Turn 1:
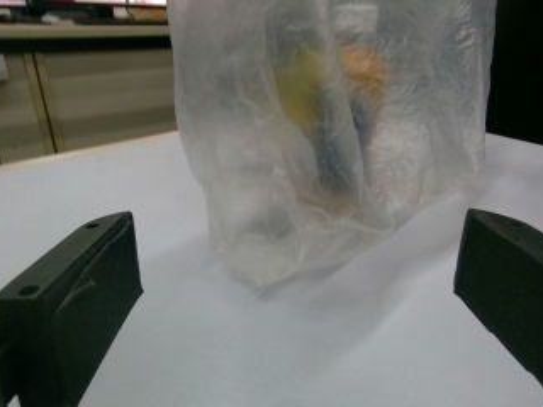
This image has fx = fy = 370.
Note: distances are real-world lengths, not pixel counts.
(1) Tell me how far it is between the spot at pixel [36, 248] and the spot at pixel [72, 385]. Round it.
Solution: 0.25 m
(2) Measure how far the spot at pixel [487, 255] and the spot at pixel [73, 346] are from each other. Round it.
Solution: 0.09 m
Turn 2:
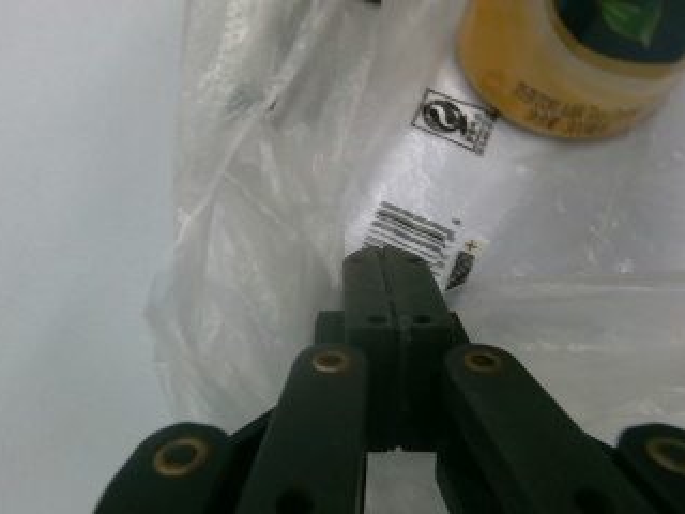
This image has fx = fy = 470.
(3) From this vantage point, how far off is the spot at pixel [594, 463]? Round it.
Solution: 0.05 m
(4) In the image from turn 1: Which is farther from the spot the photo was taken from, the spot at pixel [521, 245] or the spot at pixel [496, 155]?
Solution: the spot at pixel [496, 155]
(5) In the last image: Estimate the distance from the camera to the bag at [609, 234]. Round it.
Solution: 0.14 m
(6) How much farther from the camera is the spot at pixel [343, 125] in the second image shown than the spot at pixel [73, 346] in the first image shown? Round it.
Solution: 0.08 m
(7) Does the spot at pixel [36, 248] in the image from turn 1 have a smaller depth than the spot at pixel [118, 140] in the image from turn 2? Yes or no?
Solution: no
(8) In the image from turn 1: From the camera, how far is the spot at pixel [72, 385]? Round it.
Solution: 0.07 m
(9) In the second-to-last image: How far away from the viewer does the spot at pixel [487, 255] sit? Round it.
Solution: 0.09 m
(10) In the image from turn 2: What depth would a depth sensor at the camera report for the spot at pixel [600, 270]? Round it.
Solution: 0.13 m
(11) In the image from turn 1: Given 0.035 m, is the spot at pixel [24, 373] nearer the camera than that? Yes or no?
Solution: no
